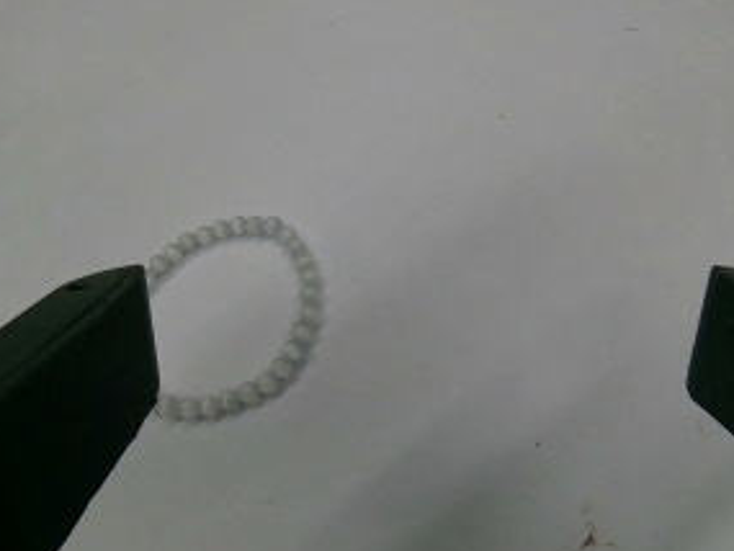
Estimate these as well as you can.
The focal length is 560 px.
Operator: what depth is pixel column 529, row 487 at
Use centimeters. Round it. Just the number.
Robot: 13
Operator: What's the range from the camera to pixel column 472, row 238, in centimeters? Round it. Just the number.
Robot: 17
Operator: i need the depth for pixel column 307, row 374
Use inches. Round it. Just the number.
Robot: 6
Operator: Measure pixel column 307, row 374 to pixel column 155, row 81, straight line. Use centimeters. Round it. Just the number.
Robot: 14
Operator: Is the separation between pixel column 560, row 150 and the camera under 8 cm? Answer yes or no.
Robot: no
